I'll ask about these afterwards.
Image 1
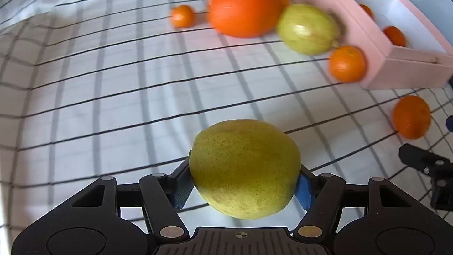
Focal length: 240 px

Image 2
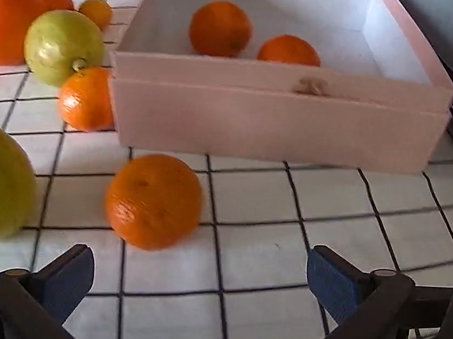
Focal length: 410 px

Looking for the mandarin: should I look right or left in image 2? left
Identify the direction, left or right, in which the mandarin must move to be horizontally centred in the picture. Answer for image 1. left
